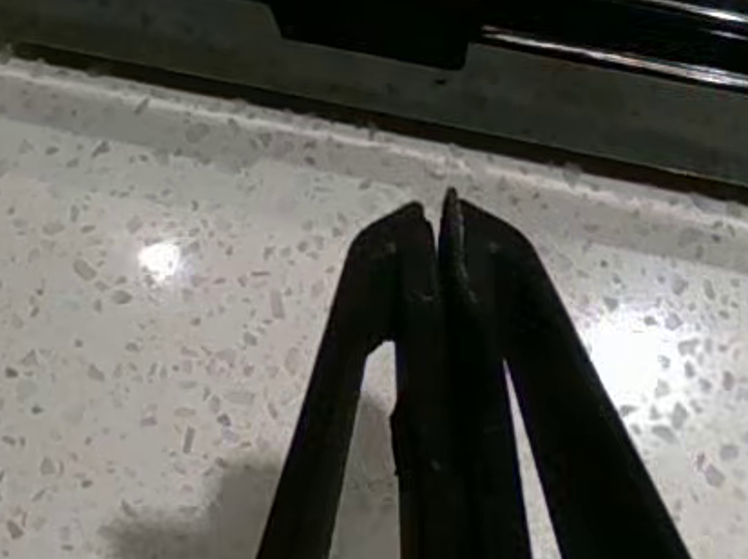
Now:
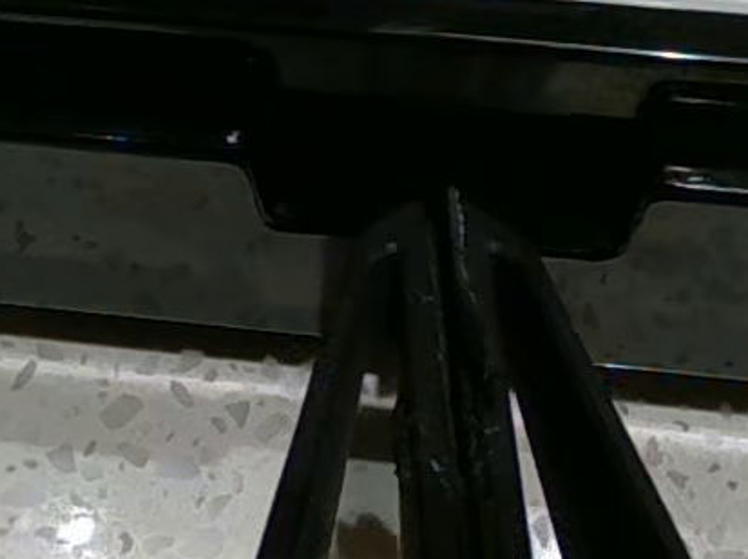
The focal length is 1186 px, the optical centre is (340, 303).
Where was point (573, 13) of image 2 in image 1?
out of view
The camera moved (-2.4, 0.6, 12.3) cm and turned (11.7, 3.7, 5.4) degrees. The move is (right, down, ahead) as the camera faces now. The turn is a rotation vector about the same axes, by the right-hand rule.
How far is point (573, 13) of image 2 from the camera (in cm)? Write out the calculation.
Same point in image 1: out of view, so can't triangulate
Depth ≈ 12.3 cm
